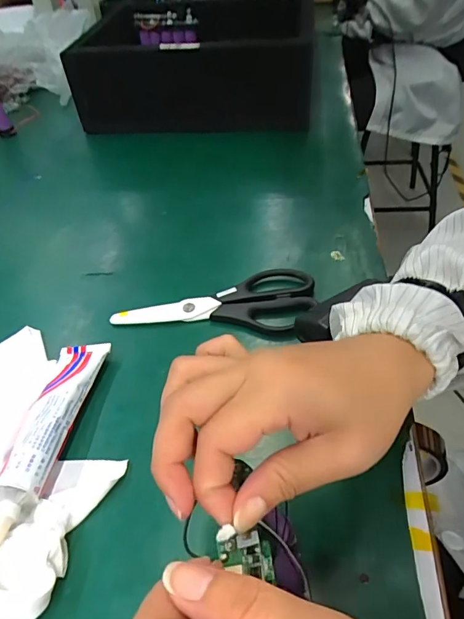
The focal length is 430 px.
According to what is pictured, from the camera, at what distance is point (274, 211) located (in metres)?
0.507

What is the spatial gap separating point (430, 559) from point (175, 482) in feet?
0.586

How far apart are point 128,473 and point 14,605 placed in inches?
3.73

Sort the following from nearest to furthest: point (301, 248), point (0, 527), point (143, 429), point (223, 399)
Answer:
point (223, 399)
point (0, 527)
point (143, 429)
point (301, 248)

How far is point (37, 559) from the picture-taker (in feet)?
0.845

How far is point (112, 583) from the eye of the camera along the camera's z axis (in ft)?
0.856

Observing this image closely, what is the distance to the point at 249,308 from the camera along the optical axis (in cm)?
39.8

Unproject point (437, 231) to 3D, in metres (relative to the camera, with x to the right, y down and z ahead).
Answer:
(0.159, -0.060, 0.334)

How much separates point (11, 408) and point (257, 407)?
263 mm

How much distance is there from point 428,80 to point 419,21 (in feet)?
0.509

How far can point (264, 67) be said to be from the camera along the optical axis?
2.064ft

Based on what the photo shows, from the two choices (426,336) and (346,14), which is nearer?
(426,336)

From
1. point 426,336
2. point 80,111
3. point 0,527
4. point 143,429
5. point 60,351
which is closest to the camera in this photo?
point 426,336

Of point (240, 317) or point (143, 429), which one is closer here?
point (143, 429)

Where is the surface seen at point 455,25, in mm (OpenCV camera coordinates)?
(598, -760, 1161)

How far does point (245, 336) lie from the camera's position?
0.387 m

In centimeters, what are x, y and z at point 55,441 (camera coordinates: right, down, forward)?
(-12.5, 9.4, 30.8)

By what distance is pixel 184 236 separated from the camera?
0.483 meters

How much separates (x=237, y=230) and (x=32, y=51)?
1.815 ft

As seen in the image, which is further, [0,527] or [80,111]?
[80,111]

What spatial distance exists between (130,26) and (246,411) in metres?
0.822

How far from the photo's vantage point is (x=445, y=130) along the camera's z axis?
126.5cm

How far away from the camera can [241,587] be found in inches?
5.50
